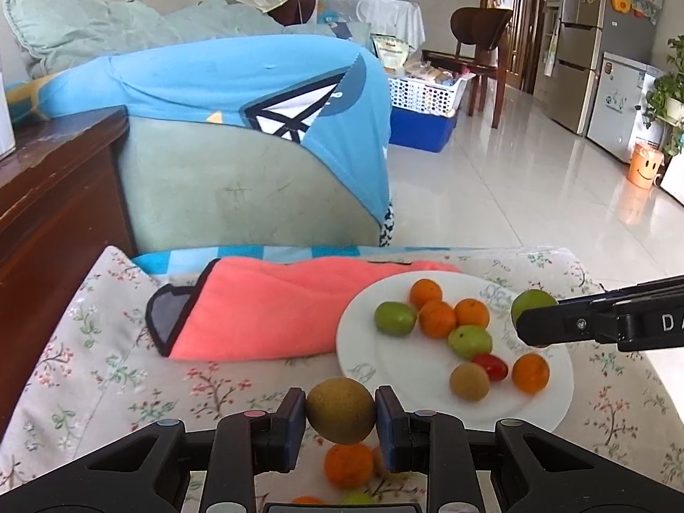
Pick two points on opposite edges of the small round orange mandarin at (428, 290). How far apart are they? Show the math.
Physical size ≈ 3.0 cm
Edge pixels: (409, 298), (439, 286)
Size in the image = √((439 - 409)² + (298 - 286)²) = 32 px
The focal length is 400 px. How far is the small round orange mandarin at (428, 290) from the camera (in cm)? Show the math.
Depth = focal length · physical size / size in the image = 400 · 3.0 / 32 = 37.5 cm
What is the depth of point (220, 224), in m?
0.46
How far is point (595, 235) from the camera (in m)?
1.26
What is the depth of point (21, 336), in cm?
23.8
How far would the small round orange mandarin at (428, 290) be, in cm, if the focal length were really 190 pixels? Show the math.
Depth = focal length · physical size / size in the image = 190 · 3.0 / 32 = 17.8 cm
